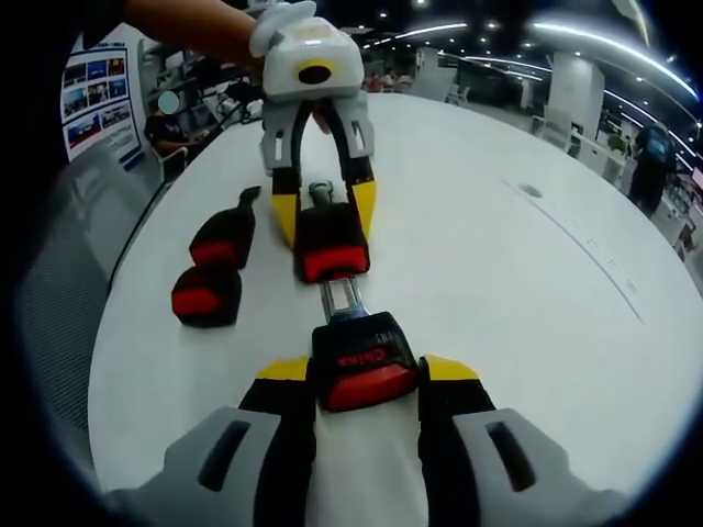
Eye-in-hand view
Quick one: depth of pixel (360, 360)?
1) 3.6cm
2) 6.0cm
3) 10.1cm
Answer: 3)
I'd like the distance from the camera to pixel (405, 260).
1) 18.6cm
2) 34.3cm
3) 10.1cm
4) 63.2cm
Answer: 1)
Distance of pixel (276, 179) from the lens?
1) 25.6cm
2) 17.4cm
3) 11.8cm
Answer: 2)
